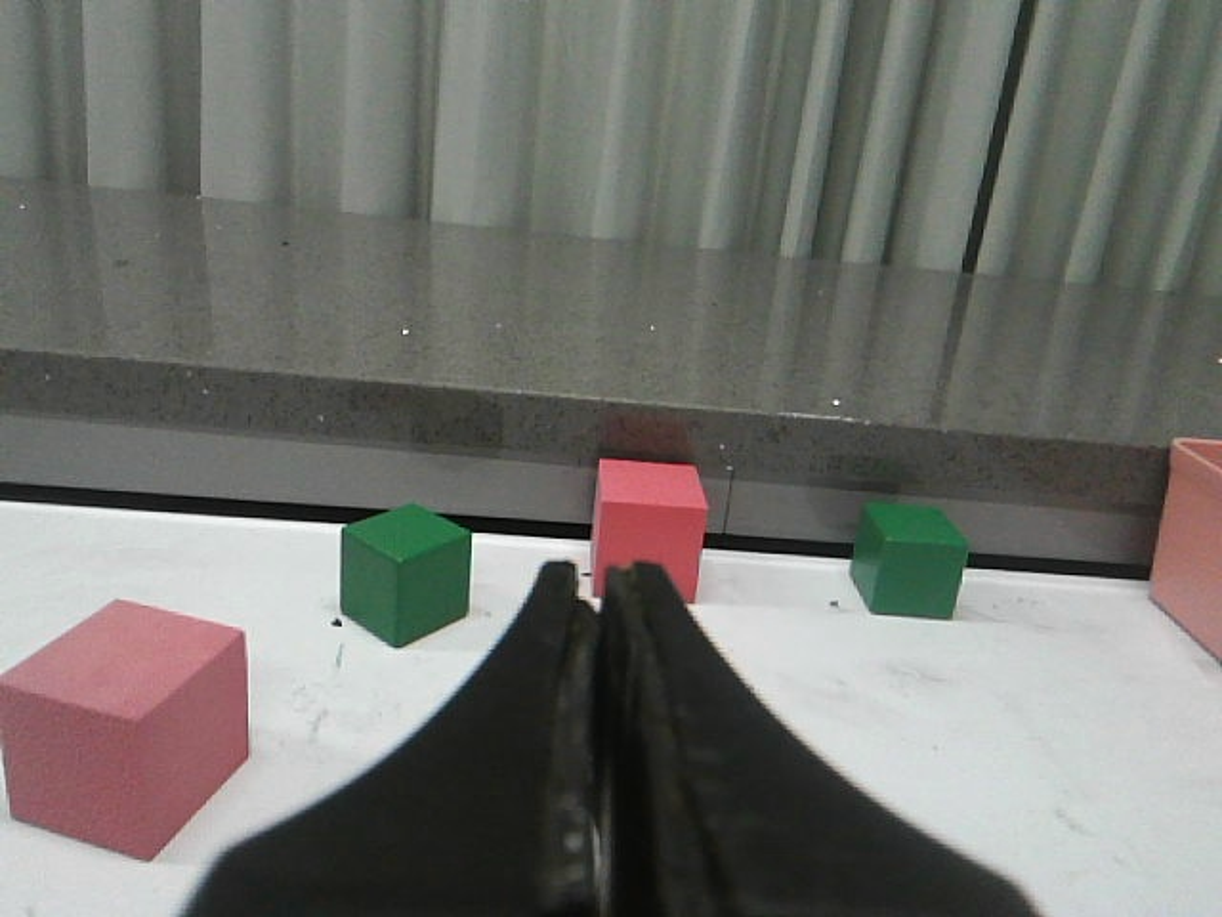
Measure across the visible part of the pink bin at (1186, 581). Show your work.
Actual size ≈ 11.1 cm
Edges: (1186, 440), (1186, 629)
Size in the image = 629 − 440 = 189 px
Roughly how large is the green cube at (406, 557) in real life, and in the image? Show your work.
Actual size ≈ 7.1 cm
Edges: (403, 645), (408, 507)
Size in the image = √((408 − 403)² + (645 − 507)²) = 138 px
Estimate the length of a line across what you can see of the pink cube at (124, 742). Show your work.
Actual size ≈ 9.1 cm
Edges: (124, 602), (124, 851)
Size in the image = 851 − 602 = 249 px
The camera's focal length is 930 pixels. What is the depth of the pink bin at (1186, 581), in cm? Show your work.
Distance = focal length × actual size / size in the image = 930 × 11.1 / 189 = 54.6 cm
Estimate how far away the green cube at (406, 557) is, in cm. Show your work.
Distance = focal length × actual size / size in the image = 930 × 7.1 / 138 = 47.8 cm
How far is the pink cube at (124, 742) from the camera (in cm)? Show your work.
Distance = focal length × actual size / size in the image = 930 × 9.1 / 249 = 34.0 cm
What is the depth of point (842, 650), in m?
0.500
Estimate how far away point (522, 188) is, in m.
1.117
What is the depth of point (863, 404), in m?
0.603
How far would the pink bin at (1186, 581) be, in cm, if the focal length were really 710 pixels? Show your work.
Distance = focal length × actual size / size in the image = 710 × 11.1 / 189 = 41.7 cm
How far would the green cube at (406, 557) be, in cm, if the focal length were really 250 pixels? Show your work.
Distance = focal length × actual size / size in the image = 250 × 7.1 / 138 = 12.9 cm
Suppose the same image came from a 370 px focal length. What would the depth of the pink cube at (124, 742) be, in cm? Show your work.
Distance = focal length × actual size / size in the image = 370 × 9.1 / 249 = 13.5 cm
